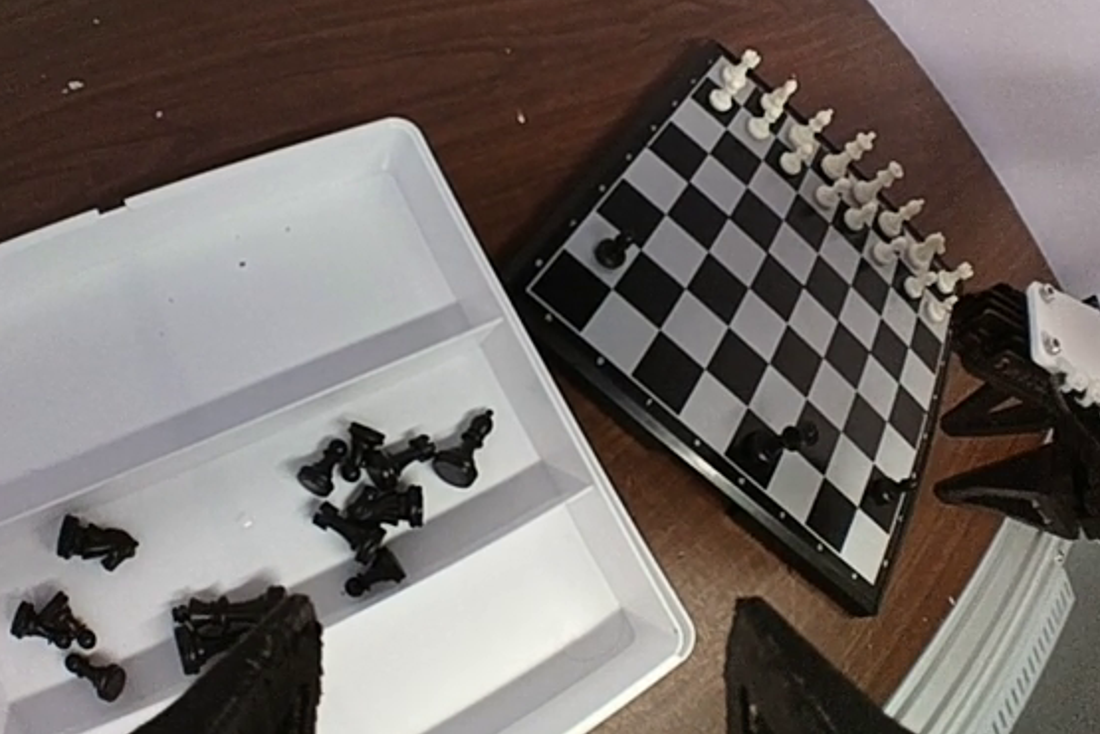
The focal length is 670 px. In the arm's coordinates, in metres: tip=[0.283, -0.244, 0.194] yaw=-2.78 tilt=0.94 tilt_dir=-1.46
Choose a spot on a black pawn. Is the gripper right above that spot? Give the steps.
Black pawn: pixel (108, 681)
Where the gripper would land: (378, 610)
Gap right in the picture ~ -0.105 m
Gap up in the picture ~ -0.042 m
Picture right, in the arm's axes = (cos(yaw), sin(yaw)) = (cos(-2.78), sin(-2.78)) = (-0.935, -0.354)
Picture up, in the arm's axes = (-sin(yaw), cos(yaw)) = (0.354, -0.935)
Move = gap right * picture right + gap up * picture up = -0.105 * (-0.935, -0.354) + (-0.042) * (0.354, -0.935) = (0.083, 0.076) m
New position = tip + move = (0.283, -0.244) + (0.083, 0.076) = (0.366, -0.168) m
Length of the move = sqrt(0.083**2 + 0.076**2) = 0.113 m
Lined up (within 0.02 m)? 0.113 >= 0.02, so no
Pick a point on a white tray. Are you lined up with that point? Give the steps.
White tray: pixel (133, 367)
Where the gripper would land: (378, 610)
Gap right in the picture ~ -0.114 m
Gap up in the picture ~ 0.087 m
Picture right, in the arm's axes = (cos(yaw), sin(yaw)) = (cos(-2.78), sin(-2.78)) = (-0.935, -0.354)
Picture up, in the arm's axes = (-sin(yaw), cos(yaw)) = (0.354, -0.935)
Move = gap right * picture right + gap up * picture up = -0.114 * (-0.935, -0.354) + 0.087 * (0.354, -0.935) = (0.137, -0.041) m
New position = tip + move = (0.283, -0.244) + (0.137, -0.041) = (0.420, -0.285) m
Length of the move = sqrt(0.137**2 + (-0.041)**2) = 0.143 m
Lined up (within 0.02 m)? 0.143 >= 0.02, so no
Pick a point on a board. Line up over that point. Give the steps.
Board: pixel (750, 318)
Where the gripper would land: (378, 610)
Gap right in the picture ~ 0.188 m
Gap up in the picture ~ 0.152 m
Picture right, in the arm's axes = (cos(yaw), sin(yaw)) = (cos(-2.78), sin(-2.78)) = (-0.935, -0.354)
Picture up, in the arm's axes = (-sin(yaw), cos(yaw)) = (0.354, -0.935)
Move = gap right * picture right + gap up * picture up = 0.188 * (-0.935, -0.354) + 0.152 * (0.354, -0.935) = (-0.122, -0.209) m
New position = tip + move = (0.283, -0.244) + (-0.122, -0.209) = (0.161, -0.453) m
Length of the move = sqrt((-0.122)**2 + (-0.209)**2) = 0.242 m
Lined up already (within 0.02 m)? 0.242 >= 0.02, so no
